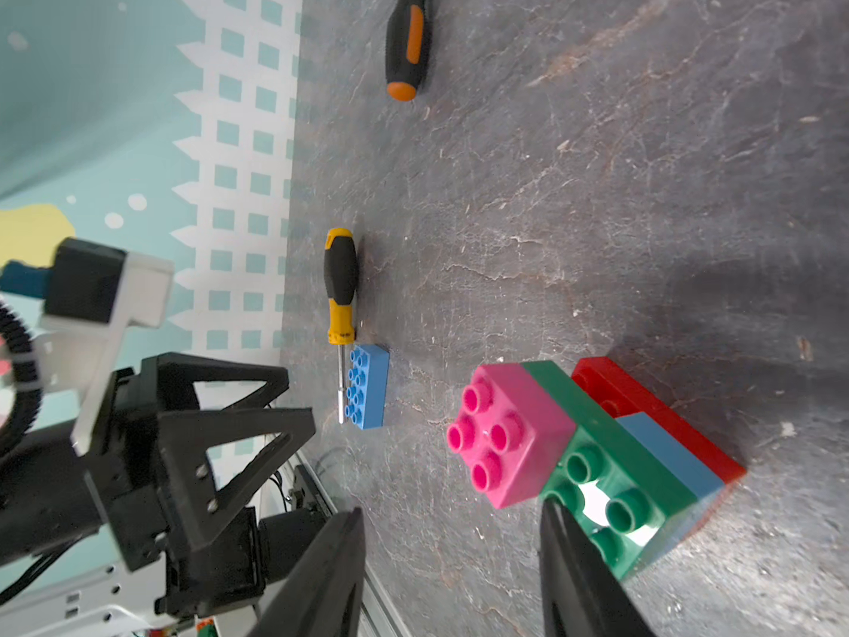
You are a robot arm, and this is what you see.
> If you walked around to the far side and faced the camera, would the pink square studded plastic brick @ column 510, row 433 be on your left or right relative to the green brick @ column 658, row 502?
right
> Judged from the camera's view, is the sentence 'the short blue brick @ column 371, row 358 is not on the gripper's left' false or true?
false
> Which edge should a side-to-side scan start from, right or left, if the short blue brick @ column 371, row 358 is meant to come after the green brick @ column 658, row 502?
right
